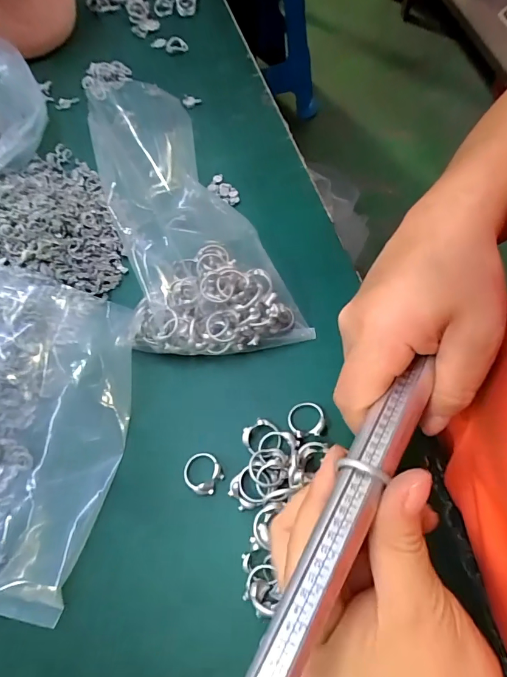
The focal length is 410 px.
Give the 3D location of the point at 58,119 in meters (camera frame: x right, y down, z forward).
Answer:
(-0.199, -0.223, 0.413)

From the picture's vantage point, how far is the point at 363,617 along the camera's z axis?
0.148 metres

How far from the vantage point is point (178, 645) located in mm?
230

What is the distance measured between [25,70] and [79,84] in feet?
0.188

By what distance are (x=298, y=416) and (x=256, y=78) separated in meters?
0.343

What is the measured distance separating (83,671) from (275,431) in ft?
0.558

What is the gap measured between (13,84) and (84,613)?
1.395 ft

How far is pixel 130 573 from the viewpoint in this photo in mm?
243

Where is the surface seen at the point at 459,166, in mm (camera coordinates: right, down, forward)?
(113, -94, 222)

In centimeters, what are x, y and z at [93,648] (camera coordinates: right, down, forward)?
(-9.1, 17.6, 23.0)

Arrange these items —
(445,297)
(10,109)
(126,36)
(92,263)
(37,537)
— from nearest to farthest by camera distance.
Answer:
(445,297) → (37,537) → (92,263) → (10,109) → (126,36)

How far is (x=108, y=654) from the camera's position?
230mm

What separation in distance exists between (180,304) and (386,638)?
0.730 ft

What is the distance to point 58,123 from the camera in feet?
1.342

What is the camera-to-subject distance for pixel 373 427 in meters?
0.172

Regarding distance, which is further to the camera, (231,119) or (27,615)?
(231,119)

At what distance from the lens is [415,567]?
0.486ft

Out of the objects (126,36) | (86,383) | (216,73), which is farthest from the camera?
(126,36)

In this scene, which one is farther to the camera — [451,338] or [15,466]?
[15,466]

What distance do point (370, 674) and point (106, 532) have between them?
17.1cm

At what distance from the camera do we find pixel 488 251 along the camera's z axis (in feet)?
0.616

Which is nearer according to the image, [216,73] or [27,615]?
[27,615]

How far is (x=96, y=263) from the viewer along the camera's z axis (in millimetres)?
327
